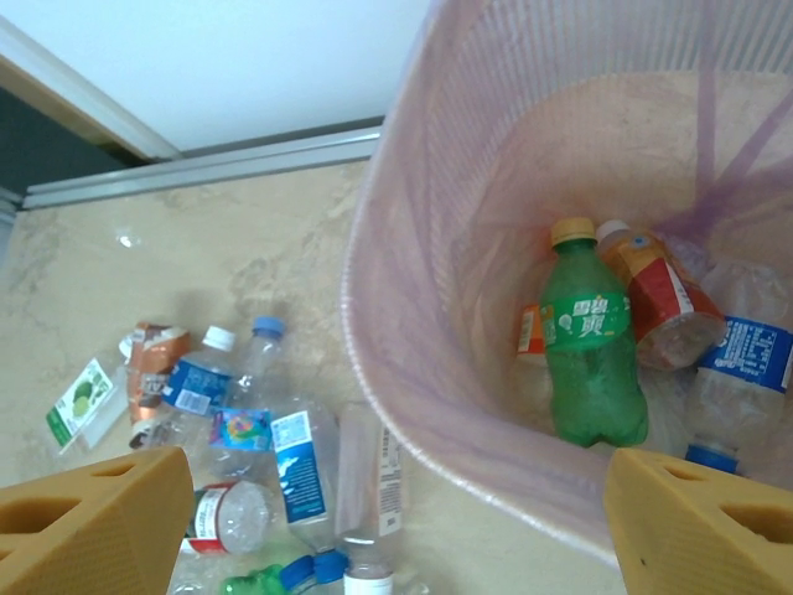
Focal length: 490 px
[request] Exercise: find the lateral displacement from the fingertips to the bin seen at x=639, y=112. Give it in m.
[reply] Right: 0.148 m
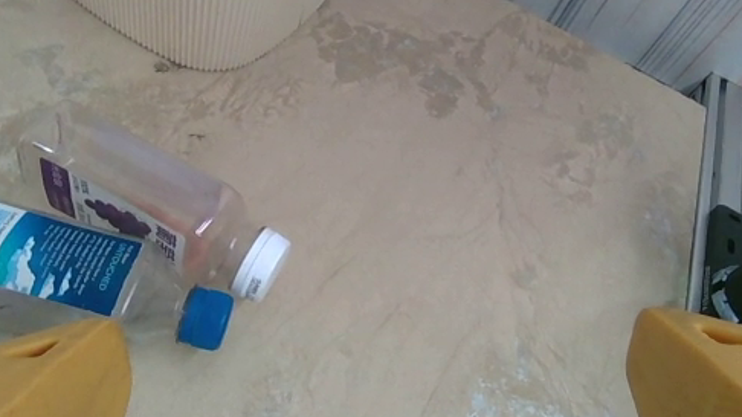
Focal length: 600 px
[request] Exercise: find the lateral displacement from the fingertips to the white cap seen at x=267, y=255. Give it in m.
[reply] Left: 0.057 m
